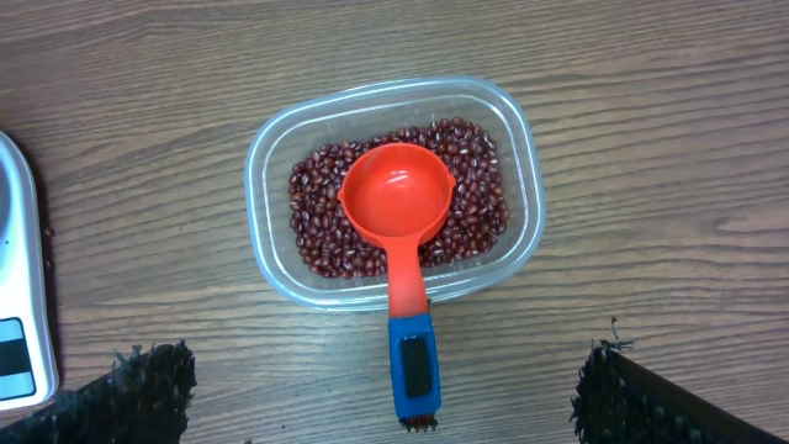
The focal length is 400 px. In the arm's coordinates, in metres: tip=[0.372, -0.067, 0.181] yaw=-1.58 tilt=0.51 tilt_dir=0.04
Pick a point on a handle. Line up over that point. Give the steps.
Handle: at (407, 283)
Where the gripper would land: (398, 307)
Offset right in the image ≈ 0.005 m
Offset up in the image ≈ 0.012 m
Image right, in the arm's axes = (cos(yaw), sin(yaw)) = (cos(-1.58), sin(-1.58)) = (-0.009, -1.000)
Image up, in the arm's axes = (-sin(yaw), cos(yaw)) = (1.000, -0.009)
Move = offset right × image right + offset up × image up = 0.005 × (-0.009, -1.000) + 0.012 × (1.000, -0.009) = (0.012, -0.005) m
Goal = tip + move = (0.372, -0.067) + (0.012, -0.005) = (0.384, -0.072) m
Length of the move = √(0.012² + (-0.005)²) = 0.013 m
Lined up before the move (within 0.02 m)? 0.013 < 0.02, so yes
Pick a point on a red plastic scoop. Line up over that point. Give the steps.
Red plastic scoop: at (398, 184)
Where the gripper would land: (398, 307)
Offset right in the image ≈ -0.001 m
Offset up in the image ≈ 0.071 m
Image right, in the arm's axes = (cos(yaw), sin(yaw)) = (cos(-1.58), sin(-1.58)) = (-0.009, -1.000)
Image up, in the arm's axes = (-sin(yaw), cos(yaw)) = (1.000, -0.009)
Move = offset right × image right + offset up × image up = -0.001 × (-0.009, -1.000) + 0.071 × (1.000, -0.009) = (0.071, 0.000) m
Goal = tip + move = (0.372, -0.067) + (0.071, 0.000) = (0.443, -0.067) m
Length of the move = √(0.071² + 0.000²) = 0.071 m
Lined up before the move (within 0.02 m)? 0.071 ≥ 0.02, so no
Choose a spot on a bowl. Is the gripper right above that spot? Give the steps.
Bowl: at (363, 112)
Where the gripper would land: (398, 307)
Offset right in the image ≈ -0.021 m
Offset up in the image ≈ 0.107 m
Image right, in the arm's axes = (cos(yaw), sin(yaw)) = (cos(-1.58), sin(-1.58)) = (-0.009, -1.000)
Image up, in the arm's axes = (-sin(yaw), cos(yaw)) = (1.000, -0.009)
Move = offset right × image right + offset up × image up = -0.021 × (-0.009, -1.000) + 0.107 × (1.000, -0.009) = (0.107, 0.020) m
Goal = tip + move = (0.372, -0.067) + (0.107, 0.020) = (0.479, -0.047) m
Length of the move = √(0.107² + 0.020²) = 0.109 m
Lined up (within 0.02 m)? 0.109 ≥ 0.02, so no
